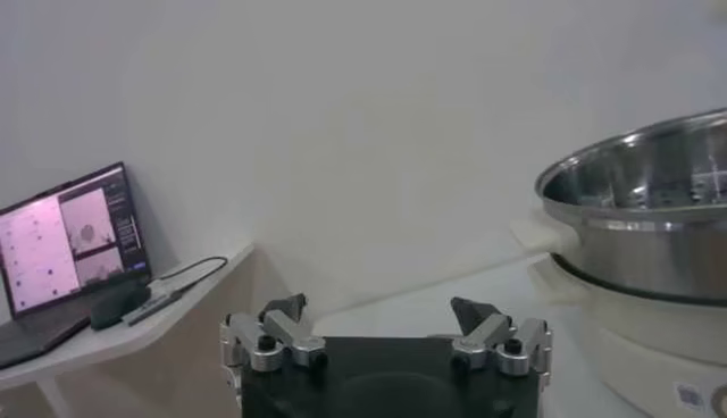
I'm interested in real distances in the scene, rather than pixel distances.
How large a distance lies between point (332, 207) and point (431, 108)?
0.872 feet

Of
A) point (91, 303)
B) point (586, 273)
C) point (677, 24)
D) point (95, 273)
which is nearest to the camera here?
point (586, 273)

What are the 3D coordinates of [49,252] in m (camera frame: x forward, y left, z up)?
(0.788, 0.673, -0.089)

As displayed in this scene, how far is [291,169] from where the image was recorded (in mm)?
737

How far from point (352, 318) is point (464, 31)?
1.865 feet

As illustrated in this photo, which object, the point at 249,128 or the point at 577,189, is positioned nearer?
the point at 577,189

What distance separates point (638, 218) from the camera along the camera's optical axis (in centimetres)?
26.4

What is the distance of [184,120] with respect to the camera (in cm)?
74.0

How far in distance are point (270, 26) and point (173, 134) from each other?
0.290 metres

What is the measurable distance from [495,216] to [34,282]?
971 mm

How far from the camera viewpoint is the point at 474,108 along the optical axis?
26.32 inches

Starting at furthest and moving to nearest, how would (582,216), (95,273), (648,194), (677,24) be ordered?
(95,273) > (677,24) > (648,194) > (582,216)

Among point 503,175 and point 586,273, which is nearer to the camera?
point 586,273

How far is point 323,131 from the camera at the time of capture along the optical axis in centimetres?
71.2

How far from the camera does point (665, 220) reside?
25.2 cm

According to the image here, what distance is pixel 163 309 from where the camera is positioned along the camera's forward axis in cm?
52.2

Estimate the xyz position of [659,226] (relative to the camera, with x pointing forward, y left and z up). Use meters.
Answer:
(0.256, -0.204, -0.011)

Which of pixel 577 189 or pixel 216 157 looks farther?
pixel 216 157

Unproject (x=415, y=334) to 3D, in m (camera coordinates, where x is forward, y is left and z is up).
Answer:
(0.616, -0.083, -0.204)

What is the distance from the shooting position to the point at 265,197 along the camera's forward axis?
2.484 feet

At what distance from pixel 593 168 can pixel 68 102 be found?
95.6 cm

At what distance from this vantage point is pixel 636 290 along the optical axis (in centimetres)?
28.9

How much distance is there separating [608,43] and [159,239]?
93.5 cm
